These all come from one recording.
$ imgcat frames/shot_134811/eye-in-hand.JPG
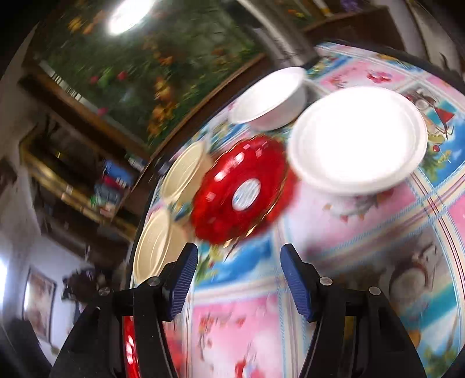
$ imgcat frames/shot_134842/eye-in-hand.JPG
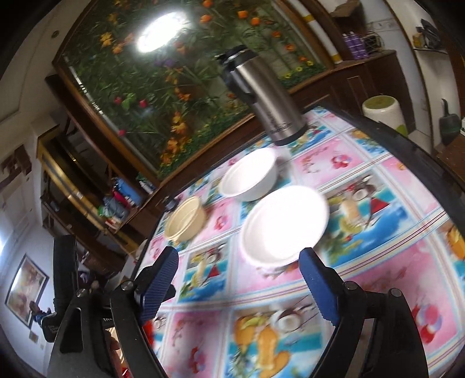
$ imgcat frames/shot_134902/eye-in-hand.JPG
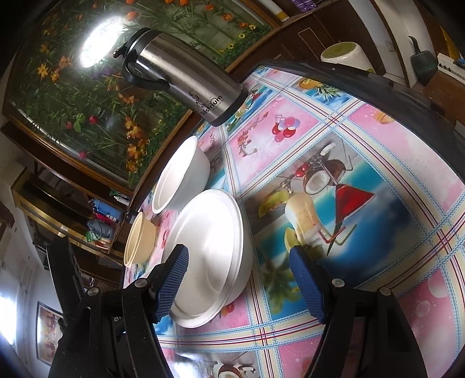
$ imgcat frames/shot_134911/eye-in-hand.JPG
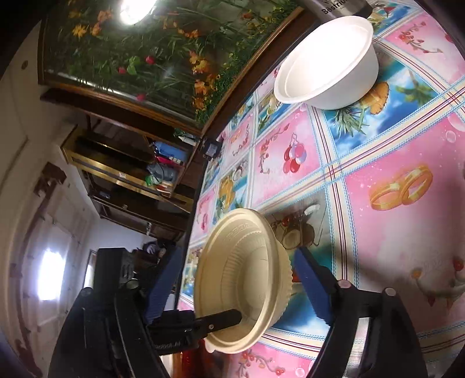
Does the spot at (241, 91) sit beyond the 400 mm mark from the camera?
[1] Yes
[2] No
1
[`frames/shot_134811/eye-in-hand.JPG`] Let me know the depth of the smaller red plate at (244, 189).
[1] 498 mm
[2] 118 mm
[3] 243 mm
3
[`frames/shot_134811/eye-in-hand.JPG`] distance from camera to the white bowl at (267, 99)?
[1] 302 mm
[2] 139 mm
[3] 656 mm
1
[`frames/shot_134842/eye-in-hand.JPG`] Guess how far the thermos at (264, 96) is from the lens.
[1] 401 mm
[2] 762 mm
1
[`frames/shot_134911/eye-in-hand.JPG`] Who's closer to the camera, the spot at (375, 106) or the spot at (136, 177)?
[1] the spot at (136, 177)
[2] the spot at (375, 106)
2
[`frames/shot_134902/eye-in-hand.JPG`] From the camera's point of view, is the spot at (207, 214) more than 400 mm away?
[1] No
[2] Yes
1
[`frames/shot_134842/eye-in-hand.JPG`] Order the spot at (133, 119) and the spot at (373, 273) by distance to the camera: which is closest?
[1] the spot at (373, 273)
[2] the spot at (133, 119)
1
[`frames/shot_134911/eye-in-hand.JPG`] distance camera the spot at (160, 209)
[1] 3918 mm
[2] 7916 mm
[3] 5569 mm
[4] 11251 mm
1
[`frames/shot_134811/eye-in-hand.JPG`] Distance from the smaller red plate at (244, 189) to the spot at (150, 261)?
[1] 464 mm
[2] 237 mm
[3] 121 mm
2
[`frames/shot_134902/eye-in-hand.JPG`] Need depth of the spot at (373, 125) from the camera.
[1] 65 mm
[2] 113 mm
2
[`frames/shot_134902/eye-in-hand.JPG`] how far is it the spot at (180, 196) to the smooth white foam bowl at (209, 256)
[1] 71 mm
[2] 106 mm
2
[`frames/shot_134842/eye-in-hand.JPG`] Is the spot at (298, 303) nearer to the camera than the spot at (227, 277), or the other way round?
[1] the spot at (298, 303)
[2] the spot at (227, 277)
1
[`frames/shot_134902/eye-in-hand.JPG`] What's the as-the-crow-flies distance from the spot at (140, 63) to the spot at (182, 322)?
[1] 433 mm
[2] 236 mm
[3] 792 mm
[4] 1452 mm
1
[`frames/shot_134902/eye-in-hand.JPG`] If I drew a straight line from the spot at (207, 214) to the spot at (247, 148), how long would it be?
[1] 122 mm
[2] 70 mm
1
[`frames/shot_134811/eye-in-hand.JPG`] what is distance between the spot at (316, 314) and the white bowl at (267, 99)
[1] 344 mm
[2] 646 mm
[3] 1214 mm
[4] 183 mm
1
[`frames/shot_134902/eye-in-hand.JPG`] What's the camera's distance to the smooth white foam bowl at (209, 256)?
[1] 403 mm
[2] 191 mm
2
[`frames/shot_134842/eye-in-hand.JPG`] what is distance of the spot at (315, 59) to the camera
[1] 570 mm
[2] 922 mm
2
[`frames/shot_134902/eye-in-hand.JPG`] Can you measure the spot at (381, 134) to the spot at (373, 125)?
14 mm
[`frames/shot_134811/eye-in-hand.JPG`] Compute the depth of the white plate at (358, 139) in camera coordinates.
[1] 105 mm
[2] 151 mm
2
